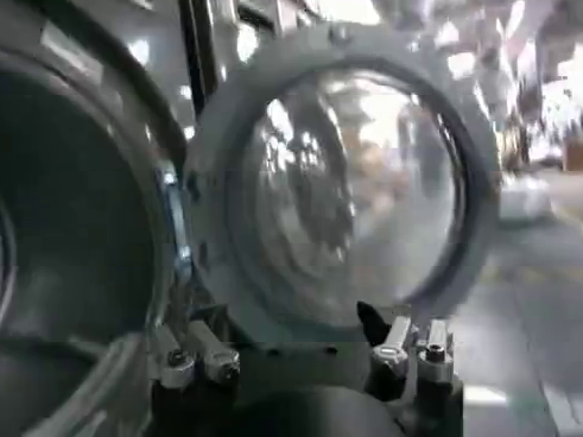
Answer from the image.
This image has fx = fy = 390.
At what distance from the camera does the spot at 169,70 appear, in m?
The camera is 0.590 m from the spot at 169,70.
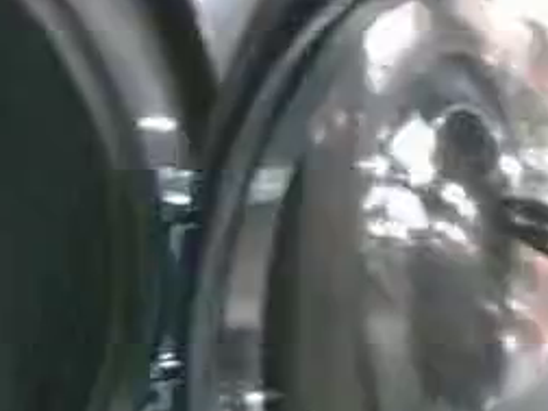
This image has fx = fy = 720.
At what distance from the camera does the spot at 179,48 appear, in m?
The camera is 0.526 m from the spot at 179,48.
